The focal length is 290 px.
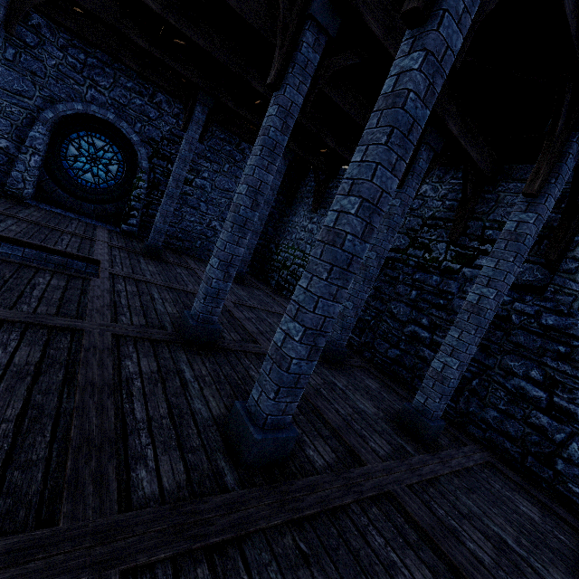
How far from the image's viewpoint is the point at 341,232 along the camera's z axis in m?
2.52

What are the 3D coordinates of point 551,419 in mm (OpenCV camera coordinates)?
(4566, 2263, 5047)

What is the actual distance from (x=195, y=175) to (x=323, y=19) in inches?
364

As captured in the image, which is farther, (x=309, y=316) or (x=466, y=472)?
(x=466, y=472)

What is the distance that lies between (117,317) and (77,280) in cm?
157

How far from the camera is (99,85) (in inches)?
383

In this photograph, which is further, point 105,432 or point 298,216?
point 298,216

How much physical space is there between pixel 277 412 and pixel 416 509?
75.3 inches

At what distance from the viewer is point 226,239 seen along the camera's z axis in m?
4.53

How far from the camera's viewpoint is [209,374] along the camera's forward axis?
410cm

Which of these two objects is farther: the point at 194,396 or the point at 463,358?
the point at 463,358

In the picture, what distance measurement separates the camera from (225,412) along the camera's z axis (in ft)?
11.2

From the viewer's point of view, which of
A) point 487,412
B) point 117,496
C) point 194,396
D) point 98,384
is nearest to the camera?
point 117,496

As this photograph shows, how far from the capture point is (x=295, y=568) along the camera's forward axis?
6.75 ft

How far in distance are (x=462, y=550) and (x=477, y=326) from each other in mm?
2863

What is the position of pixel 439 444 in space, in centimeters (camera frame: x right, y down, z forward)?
(253, 262, 488)

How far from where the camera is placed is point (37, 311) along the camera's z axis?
385cm

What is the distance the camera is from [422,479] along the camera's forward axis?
3670 mm

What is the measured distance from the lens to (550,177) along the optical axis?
13.8 feet

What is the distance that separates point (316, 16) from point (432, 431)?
642 cm

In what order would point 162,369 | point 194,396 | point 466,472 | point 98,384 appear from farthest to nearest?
point 466,472 → point 162,369 → point 194,396 → point 98,384

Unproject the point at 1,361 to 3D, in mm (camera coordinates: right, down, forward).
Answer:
(-2774, 692, 2787)

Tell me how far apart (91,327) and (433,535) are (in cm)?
467
